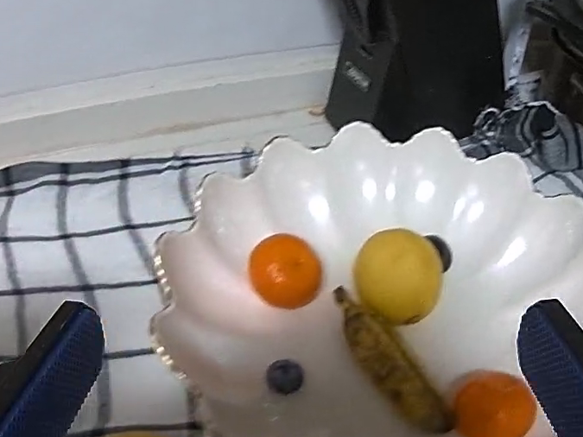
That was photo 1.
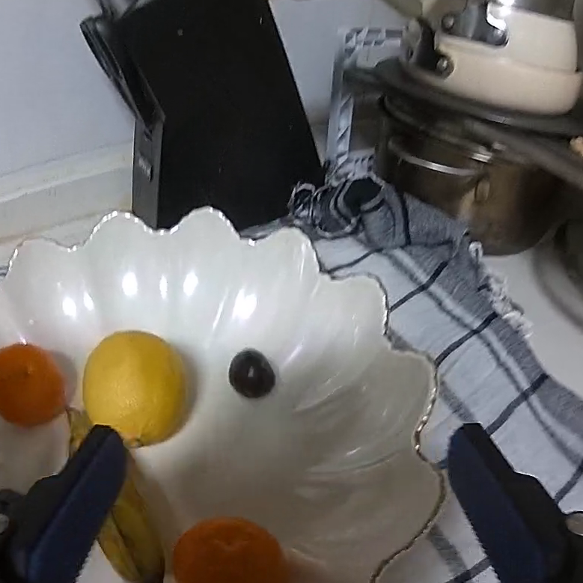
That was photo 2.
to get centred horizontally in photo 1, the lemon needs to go left.
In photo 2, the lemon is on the left.
